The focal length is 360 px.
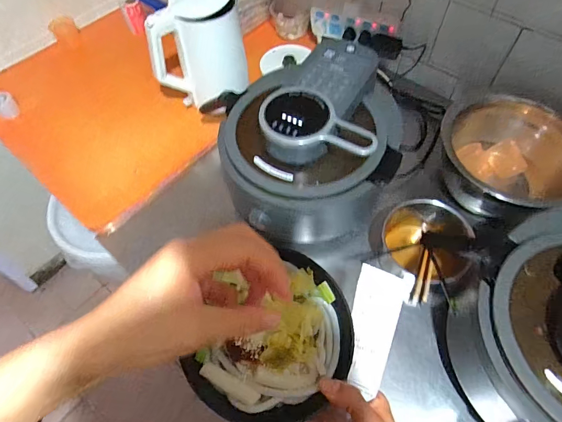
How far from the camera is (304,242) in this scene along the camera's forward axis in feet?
2.31

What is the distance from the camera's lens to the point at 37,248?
1.39 metres

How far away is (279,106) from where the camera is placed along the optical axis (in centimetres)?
58.0

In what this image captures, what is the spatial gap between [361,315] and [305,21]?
896 millimetres

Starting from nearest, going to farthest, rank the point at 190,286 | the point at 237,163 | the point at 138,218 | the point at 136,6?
1. the point at 190,286
2. the point at 237,163
3. the point at 138,218
4. the point at 136,6

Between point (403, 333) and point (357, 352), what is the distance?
1.089 ft

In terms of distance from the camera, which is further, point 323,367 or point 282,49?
point 282,49

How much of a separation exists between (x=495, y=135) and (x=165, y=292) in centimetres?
76.6

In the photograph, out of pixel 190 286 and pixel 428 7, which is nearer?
pixel 190 286

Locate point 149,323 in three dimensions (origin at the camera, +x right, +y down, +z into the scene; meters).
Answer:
(-0.077, 0.066, 0.213)

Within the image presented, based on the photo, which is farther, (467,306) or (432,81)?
(432,81)

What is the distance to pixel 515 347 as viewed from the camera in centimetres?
45.0

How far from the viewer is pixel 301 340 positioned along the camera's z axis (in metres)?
0.32

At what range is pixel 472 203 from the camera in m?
0.73

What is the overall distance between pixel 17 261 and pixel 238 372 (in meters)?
1.41

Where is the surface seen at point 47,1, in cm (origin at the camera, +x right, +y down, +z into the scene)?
(-64.7, -57.9, 100.9)

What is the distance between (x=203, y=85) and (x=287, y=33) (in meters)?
0.37

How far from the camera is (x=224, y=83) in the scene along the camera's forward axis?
0.82m

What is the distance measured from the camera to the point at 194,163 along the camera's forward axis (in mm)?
821

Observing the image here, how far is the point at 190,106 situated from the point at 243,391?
0.73 metres

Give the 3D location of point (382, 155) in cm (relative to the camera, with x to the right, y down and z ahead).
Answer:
(16.6, -9.1, 59.5)

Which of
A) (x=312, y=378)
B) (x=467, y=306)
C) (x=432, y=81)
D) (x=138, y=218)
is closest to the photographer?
(x=312, y=378)

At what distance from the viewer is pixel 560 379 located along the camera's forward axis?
0.42 meters
